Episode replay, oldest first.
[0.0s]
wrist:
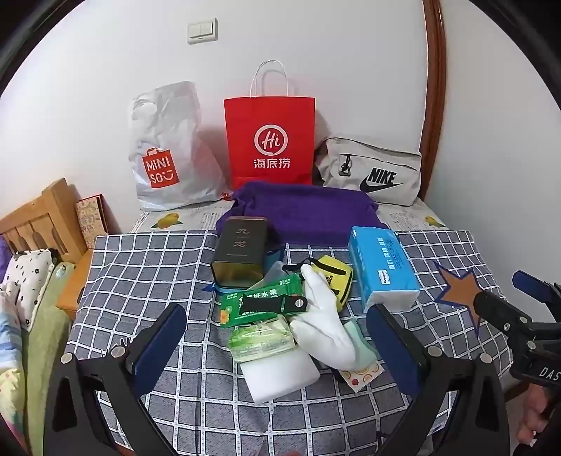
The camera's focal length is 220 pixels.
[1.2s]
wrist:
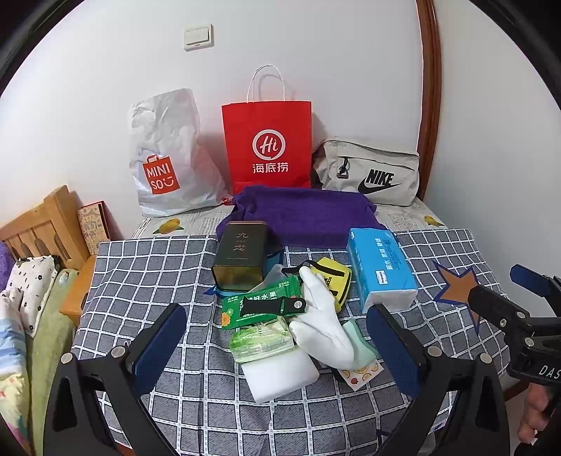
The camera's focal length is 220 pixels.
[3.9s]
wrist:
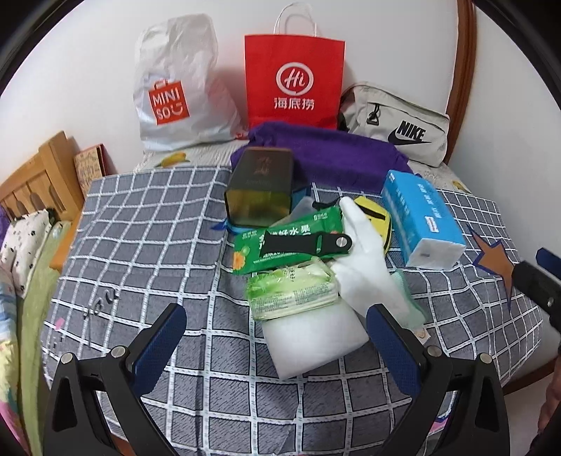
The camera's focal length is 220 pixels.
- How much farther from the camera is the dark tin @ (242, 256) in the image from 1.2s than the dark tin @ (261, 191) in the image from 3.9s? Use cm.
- 8.9 cm
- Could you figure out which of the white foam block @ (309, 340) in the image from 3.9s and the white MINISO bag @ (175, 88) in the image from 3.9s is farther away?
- the white MINISO bag
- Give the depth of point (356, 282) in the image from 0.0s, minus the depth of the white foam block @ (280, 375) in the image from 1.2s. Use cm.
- 14.4 cm
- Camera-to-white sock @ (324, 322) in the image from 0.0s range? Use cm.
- 25.6 cm
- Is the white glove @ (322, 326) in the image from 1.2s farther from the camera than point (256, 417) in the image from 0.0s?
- yes
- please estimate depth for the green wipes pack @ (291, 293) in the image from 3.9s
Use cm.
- 16.9 cm
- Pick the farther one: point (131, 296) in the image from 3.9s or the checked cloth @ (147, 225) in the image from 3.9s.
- the checked cloth @ (147, 225) in the image from 3.9s
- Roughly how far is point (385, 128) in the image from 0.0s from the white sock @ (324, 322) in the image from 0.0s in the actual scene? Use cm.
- 70.8 cm
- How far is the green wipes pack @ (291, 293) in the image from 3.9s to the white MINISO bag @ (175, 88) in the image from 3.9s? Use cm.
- 43.9 cm
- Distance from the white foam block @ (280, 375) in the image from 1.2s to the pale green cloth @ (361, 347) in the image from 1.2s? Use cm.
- 11.8 cm
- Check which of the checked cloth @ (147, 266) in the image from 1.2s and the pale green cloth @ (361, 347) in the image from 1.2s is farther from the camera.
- the checked cloth
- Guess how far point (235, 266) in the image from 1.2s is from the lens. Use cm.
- 31.6 cm
